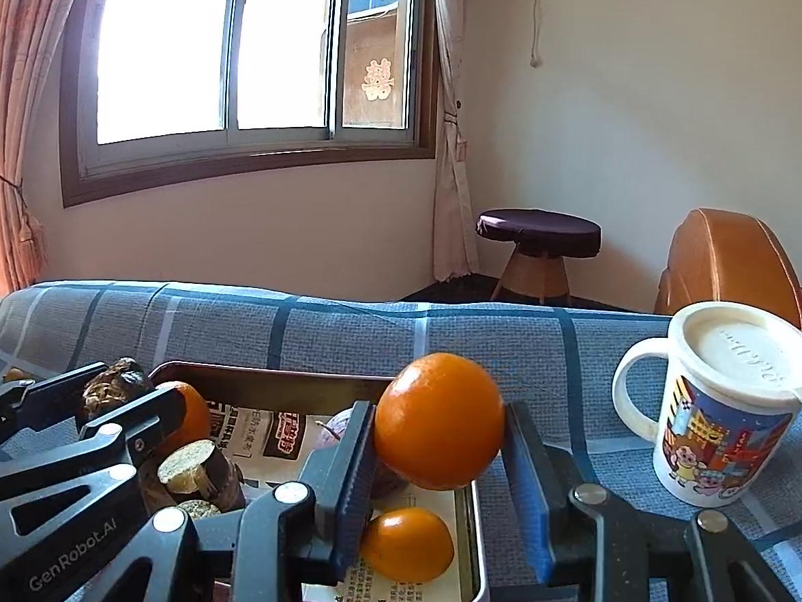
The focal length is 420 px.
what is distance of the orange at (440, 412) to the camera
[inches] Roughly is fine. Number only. 4
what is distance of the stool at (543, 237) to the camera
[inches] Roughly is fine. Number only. 70
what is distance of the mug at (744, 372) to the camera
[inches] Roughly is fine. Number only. 7
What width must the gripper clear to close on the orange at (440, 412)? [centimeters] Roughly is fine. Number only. 3
